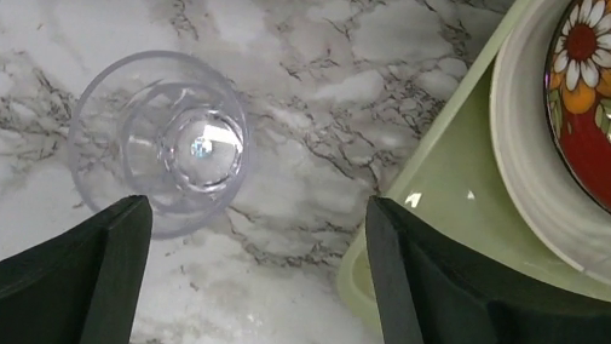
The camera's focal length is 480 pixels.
[request] Viewed in portrait after an anticlockwise quarter-turn, does the cream-rimmed plate located at (598,245) lie toward the top or bottom?
[reply] Top.
[request] Someone sees this photo reflected in a mirror. Which half, left or right, should they look at to find the part of the cream-rimmed plate located at (598,245)?
[reply] Left.
